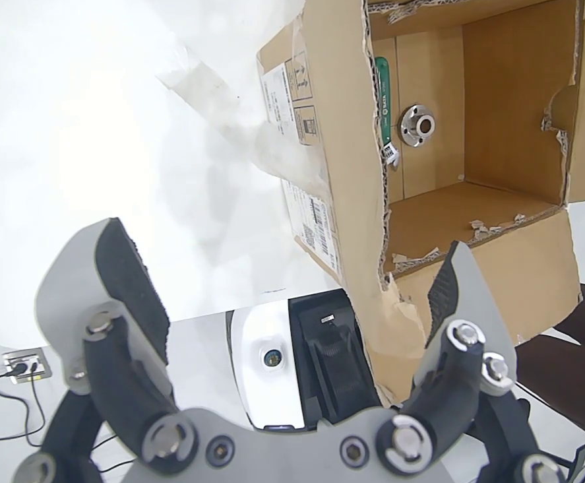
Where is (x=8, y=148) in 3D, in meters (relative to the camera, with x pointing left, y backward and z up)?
(0.291, -0.302, 0.095)

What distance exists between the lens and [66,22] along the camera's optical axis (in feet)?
0.924

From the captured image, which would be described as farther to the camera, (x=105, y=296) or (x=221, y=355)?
(x=221, y=355)

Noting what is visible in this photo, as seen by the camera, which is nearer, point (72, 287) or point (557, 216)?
point (72, 287)

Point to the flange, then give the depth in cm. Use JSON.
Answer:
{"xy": [417, 123], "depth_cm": 42.6}

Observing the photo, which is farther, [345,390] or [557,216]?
[345,390]

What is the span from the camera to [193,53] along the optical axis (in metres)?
0.327

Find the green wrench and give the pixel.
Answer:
(382, 96)

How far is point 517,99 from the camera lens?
1.249ft

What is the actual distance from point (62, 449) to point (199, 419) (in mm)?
39

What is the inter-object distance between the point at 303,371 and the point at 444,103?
0.813m

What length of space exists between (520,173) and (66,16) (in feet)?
1.825

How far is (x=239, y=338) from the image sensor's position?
0.850m

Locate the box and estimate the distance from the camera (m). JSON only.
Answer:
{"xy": [512, 96], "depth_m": 0.385}

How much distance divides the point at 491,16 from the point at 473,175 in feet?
0.706

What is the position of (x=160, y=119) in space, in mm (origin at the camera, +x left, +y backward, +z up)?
(146, -340, 136)

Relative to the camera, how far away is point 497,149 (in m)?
0.431

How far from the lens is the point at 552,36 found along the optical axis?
0.318 m

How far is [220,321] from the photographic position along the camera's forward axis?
1.157 m

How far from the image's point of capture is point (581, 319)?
897mm
